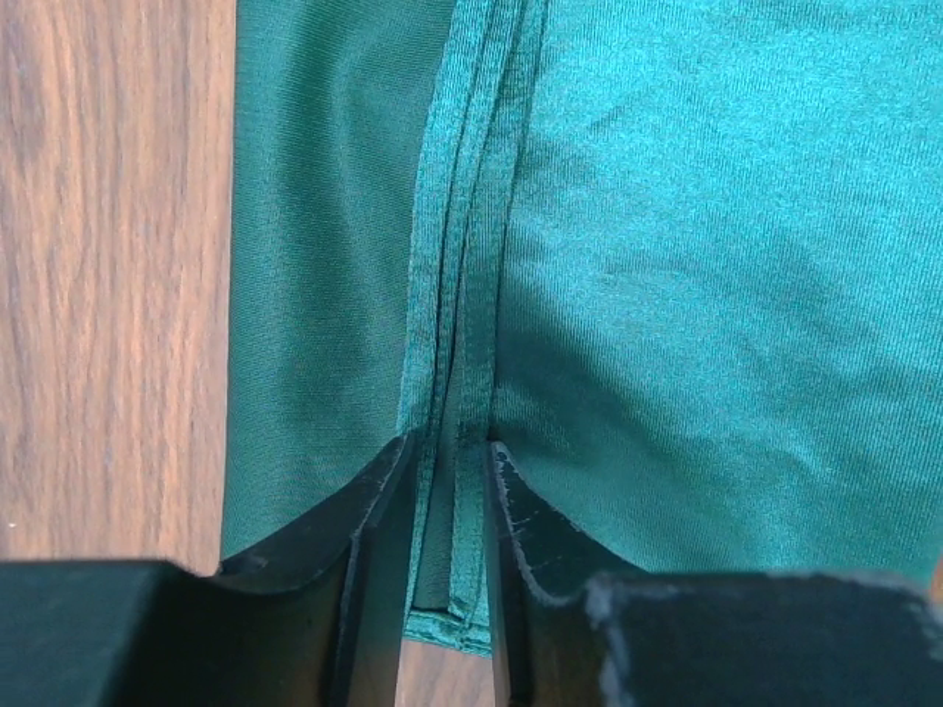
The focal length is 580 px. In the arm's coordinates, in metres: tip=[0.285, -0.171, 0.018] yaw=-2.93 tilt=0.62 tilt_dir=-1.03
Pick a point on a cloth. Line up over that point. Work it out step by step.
Cloth: at (621, 239)
Where the gripper would land: (451, 449)
Error right in the picture ≈ 0.039 m
Error up in the picture ≈ 0.054 m
Picture right, in the arm's axes = (cos(yaw), sin(yaw)) = (cos(-2.93), sin(-2.93)) = (-0.978, -0.210)
Picture up, in the arm's axes = (-sin(yaw), cos(yaw)) = (0.210, -0.978)
Move = error right × picture right + error up × picture up = 0.039 × (-0.978, -0.210) + 0.054 × (0.210, -0.978) = (-0.027, -0.061) m
Target = tip + move = (0.285, -0.171) + (-0.027, -0.061) = (0.258, -0.232) m
Length of the move = √((-0.027)² + (-0.061)²) = 0.067 m
Already lined up (within 0.02 m)? 0.067 ≥ 0.02, so no
